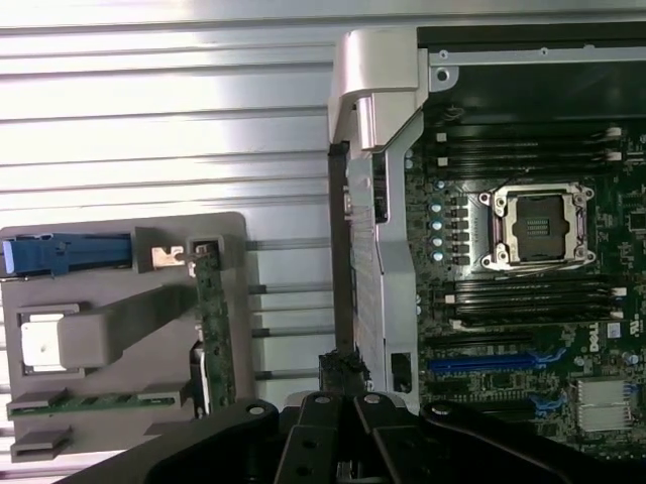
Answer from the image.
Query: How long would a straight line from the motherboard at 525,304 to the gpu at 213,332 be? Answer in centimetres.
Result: 26cm
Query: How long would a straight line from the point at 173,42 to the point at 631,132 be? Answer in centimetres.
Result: 41cm
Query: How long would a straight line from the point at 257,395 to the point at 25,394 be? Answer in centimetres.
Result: 20cm
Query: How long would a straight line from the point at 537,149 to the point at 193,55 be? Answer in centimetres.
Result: 31cm
